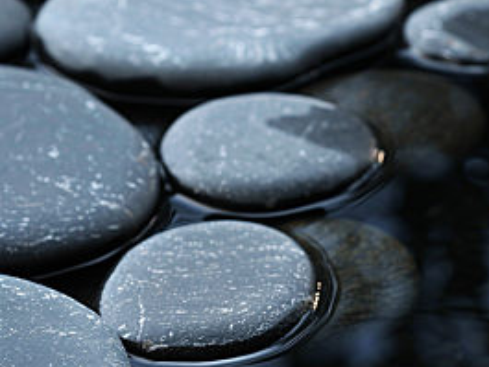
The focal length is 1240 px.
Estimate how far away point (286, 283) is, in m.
0.942
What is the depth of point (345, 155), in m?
1.079
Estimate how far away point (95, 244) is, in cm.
100.2
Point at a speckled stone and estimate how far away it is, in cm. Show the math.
Pixel: (216, 21)
Endpoints: (39, 35), (401, 6)
Span in the image = √((401 - 39)² + (35 - 6)²) = 363 px
Physical span ≈ 35.9 cm
Distance from the camera = focal length · physical span / span in the image = 1240 · 35.9 / 363 = 122.6 cm
